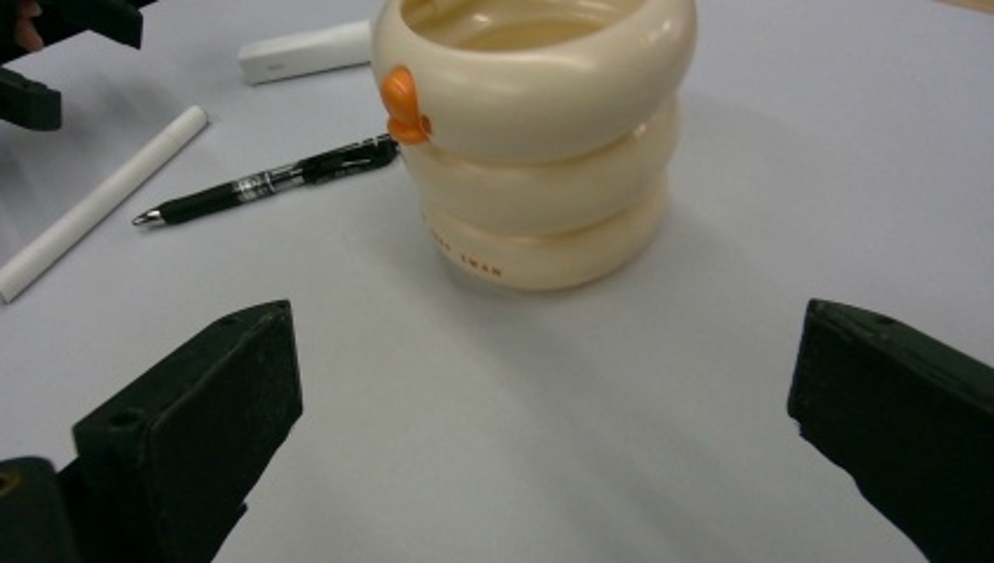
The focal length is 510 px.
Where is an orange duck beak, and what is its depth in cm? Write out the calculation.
Position in the image: (409, 125)
Edges: (389, 73), (415, 143)
Size in the image = √((415 - 389)² + (143 - 73)²) = 75 px
Real size ≈ 2.0 cm
Depth = focal length × real size / size in the image = 510 × 2.0 / 75 = 13.6 cm
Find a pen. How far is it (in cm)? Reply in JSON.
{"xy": [366, 155], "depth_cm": 26.1}
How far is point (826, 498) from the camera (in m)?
0.15
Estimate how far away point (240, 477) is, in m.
0.07
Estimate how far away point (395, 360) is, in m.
0.20
